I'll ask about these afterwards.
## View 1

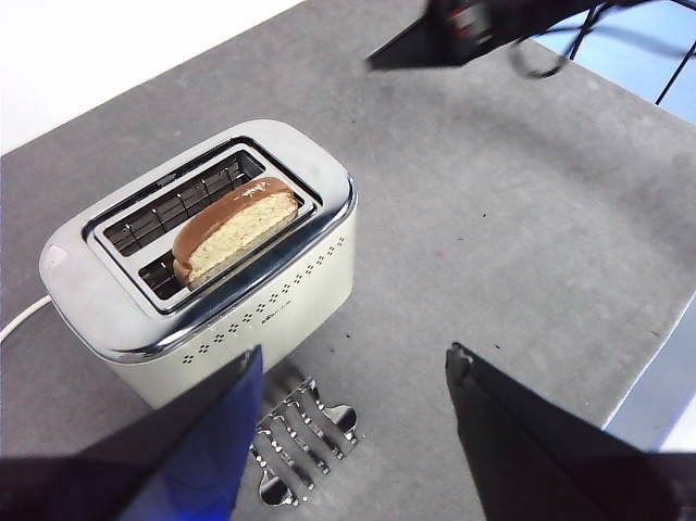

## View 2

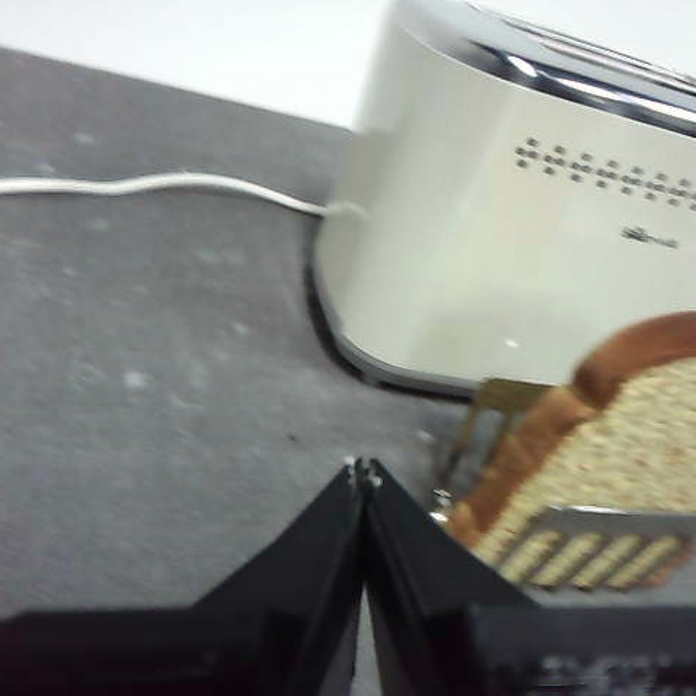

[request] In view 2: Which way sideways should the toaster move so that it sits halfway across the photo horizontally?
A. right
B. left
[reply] B
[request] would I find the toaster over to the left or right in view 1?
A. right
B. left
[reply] B
